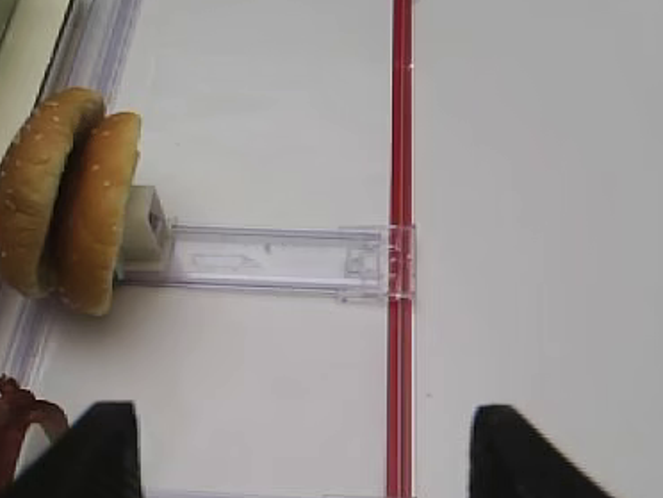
For the log: distance between the red strip seen at <400, 188> and pixel <118, 331>?
[A] 15.2 cm [B] 60.9 cm [C] 30.5 cm
[A] 15.2 cm
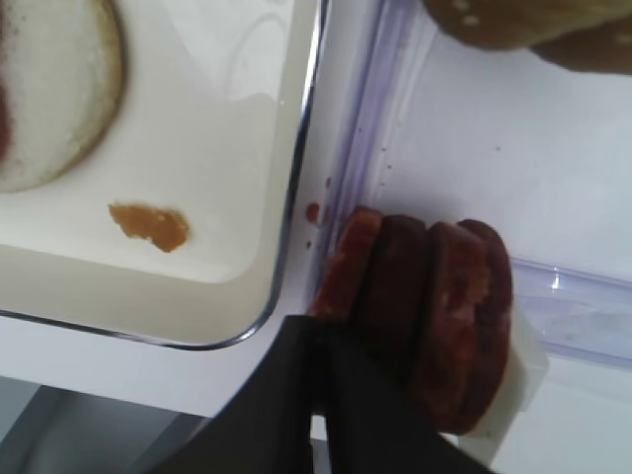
For the log: distance between pixel <18, 155> and pixel <62, 179> (centimeters)?
1.8 cm.
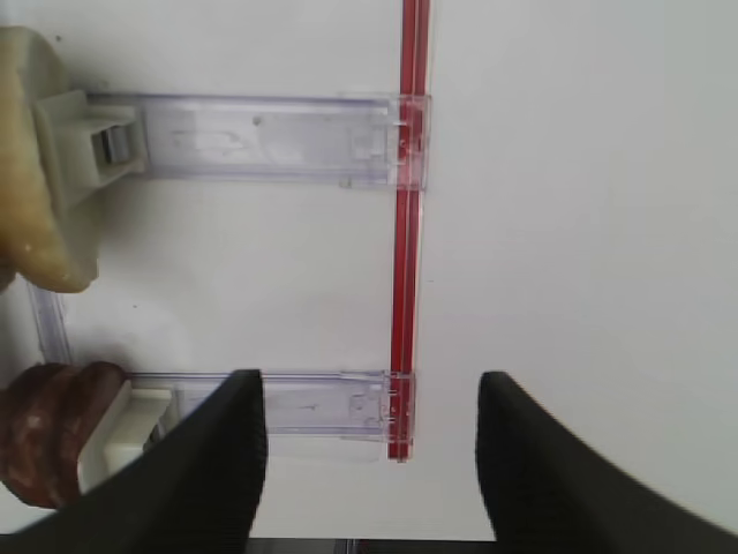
For the log: distance between the desk seen at <577, 231> and pixel <121, 314>?
[A] 4.7 cm [B] 9.9 cm [C] 21.1 cm
[C] 21.1 cm
